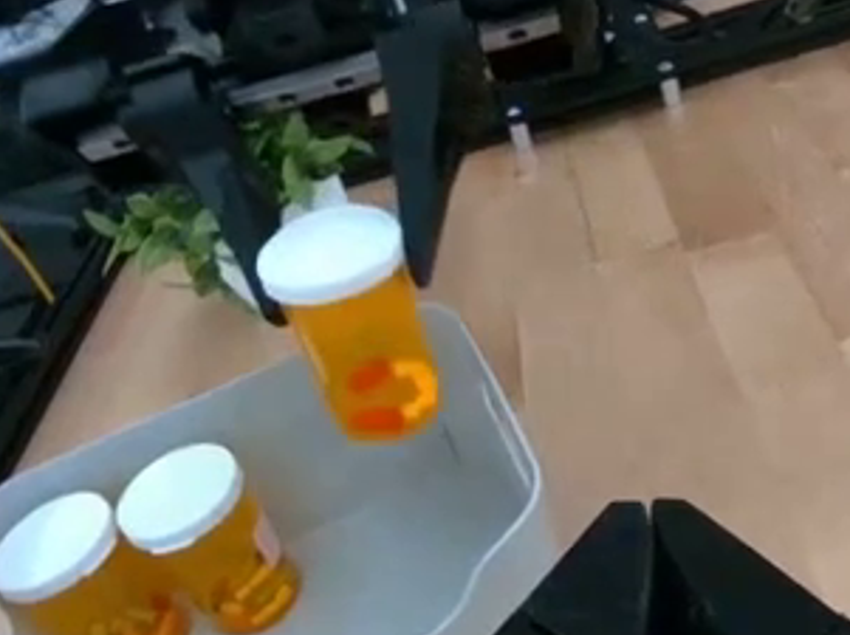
> The cap at (179,500) would end up on which side, right or left, if the picture were turned through 180°?
right
> On a centred gripper, which side is a bumper pad against the cap at (179,500) least needed, right or left?
right
> Turn the image upside down: which of the orange pill bottle at (331,261) or the cap at (179,500) would now appear lower?
the orange pill bottle
> Would a line sliding down from the top of the photo reach the cap at (179,500) before the orange pill bottle at (331,261)?
no
